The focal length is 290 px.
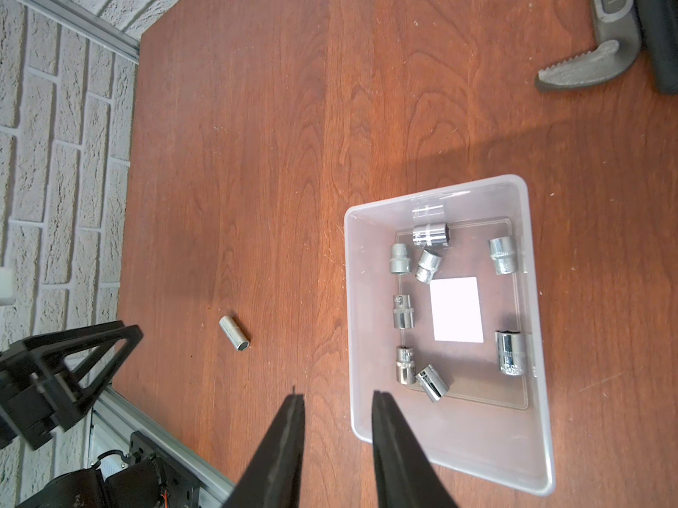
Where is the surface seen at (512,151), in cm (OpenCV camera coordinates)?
(12.8, -7.0, 20.8)

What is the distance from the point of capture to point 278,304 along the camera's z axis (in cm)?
33.1

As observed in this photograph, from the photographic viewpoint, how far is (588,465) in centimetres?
17.8

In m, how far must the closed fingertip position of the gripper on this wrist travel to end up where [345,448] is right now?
0.21

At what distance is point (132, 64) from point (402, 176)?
2.596 ft

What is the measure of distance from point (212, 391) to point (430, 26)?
0.47 meters

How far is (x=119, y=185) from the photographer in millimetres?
662

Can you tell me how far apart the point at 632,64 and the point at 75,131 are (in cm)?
87.2

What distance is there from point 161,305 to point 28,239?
32.7 cm

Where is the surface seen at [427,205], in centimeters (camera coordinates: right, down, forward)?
(5.8, -3.0, 18.8)

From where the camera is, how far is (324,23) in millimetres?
315

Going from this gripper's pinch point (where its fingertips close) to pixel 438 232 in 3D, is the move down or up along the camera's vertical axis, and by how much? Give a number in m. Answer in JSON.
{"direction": "up", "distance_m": 0.065}

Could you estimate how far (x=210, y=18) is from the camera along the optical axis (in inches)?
18.04

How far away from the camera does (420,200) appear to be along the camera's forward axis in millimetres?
178

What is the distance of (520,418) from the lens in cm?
19.6

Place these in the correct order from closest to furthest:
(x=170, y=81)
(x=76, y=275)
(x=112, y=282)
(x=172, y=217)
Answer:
(x=172, y=217)
(x=170, y=81)
(x=76, y=275)
(x=112, y=282)

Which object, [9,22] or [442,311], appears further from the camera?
[9,22]

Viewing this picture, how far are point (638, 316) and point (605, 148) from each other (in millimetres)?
98

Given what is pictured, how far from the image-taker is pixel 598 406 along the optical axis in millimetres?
177

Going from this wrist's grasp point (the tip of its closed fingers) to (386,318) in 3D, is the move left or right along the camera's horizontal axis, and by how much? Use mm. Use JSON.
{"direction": "right", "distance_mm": 38}

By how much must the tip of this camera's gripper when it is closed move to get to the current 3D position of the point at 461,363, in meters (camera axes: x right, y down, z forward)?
(0.092, 0.029, 0.123)

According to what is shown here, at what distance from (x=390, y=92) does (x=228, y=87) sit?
270mm

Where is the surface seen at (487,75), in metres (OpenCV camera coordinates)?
(0.116, -0.130, 0.219)

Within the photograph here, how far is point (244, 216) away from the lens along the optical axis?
1.221ft

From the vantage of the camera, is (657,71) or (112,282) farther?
(112,282)

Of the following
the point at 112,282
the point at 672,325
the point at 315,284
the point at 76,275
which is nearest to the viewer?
the point at 672,325
